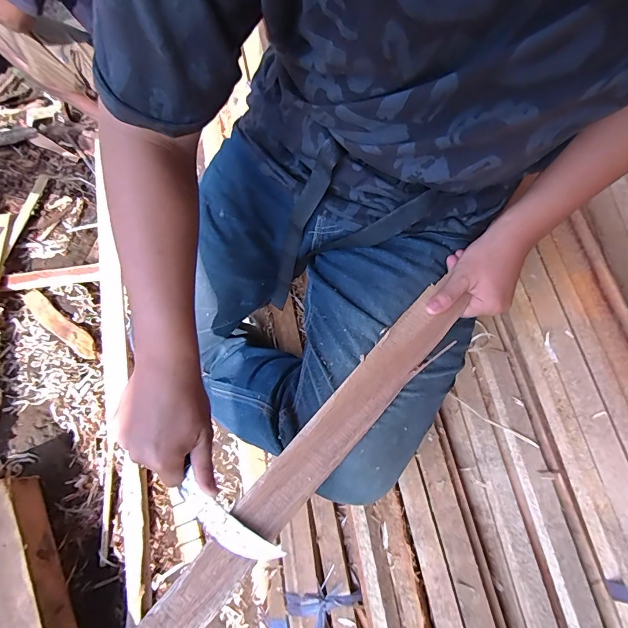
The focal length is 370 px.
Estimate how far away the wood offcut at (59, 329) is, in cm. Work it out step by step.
Opposite edges: (23, 294), (97, 357)
Real span ≈ 26.3 cm
Apparent span = √((97 - 23)² + (357 - 294)²) = 97 px
Depth = focal length · real span / apparent span = 370 · 26.3 / 97 = 100.3 cm
